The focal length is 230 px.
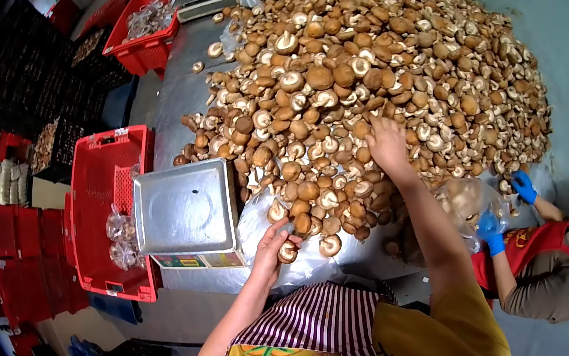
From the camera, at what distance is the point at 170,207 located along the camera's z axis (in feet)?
1.943

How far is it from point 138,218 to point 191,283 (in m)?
0.271

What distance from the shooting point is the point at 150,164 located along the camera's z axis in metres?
0.724

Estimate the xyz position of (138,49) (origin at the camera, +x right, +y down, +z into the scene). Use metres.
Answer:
(-0.767, -0.649, 0.836)

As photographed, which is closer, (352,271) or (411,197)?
(411,197)

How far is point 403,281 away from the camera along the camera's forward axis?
1.230m

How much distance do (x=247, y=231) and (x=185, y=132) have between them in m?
0.435

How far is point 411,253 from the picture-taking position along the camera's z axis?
0.527 meters

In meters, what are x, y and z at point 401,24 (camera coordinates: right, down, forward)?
(0.301, -0.410, 0.438)

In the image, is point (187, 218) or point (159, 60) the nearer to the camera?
point (187, 218)

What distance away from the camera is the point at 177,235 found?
57.4 centimetres

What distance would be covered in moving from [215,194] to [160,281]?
0.427m

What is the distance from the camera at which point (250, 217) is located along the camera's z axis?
23.09 inches

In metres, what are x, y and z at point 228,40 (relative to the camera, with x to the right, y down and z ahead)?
(-0.222, -0.517, 0.724)

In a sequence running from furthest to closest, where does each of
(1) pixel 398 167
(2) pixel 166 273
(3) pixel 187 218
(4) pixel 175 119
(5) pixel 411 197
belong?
(4) pixel 175 119
(2) pixel 166 273
(3) pixel 187 218
(1) pixel 398 167
(5) pixel 411 197

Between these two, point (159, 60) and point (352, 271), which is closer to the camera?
point (352, 271)

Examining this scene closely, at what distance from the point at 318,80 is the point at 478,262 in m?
0.831

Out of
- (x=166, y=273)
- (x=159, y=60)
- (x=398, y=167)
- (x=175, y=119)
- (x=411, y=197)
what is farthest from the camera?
(x=159, y=60)

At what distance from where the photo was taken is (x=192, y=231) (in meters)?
0.573

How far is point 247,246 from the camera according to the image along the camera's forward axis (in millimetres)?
577

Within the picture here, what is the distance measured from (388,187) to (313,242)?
0.257 meters

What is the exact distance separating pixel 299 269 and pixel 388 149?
39.0 cm

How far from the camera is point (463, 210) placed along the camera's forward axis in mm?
466
